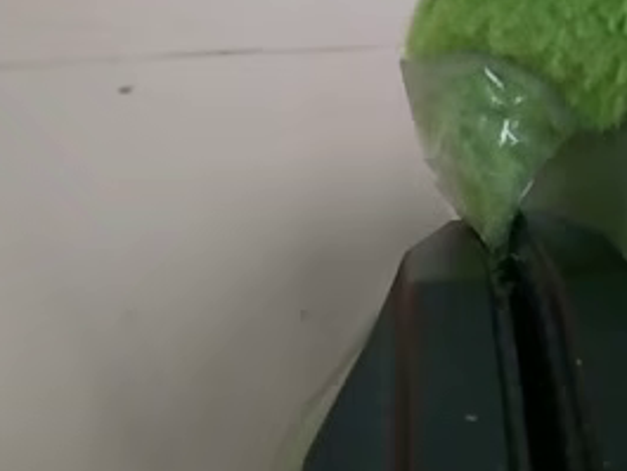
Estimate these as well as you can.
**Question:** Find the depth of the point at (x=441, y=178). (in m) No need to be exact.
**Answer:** Somewhere near 0.10 meters.

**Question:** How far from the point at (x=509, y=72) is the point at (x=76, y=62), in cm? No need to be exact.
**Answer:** 20 centimeters or so.

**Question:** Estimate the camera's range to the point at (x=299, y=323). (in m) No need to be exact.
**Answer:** It's roughly 0.23 meters from the lens.

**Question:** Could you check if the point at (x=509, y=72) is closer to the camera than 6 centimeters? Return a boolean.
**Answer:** False

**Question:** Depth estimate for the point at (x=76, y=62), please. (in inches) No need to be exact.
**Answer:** That's 10 inches.

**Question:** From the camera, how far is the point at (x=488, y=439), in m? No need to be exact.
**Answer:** It's 0.06 meters away.

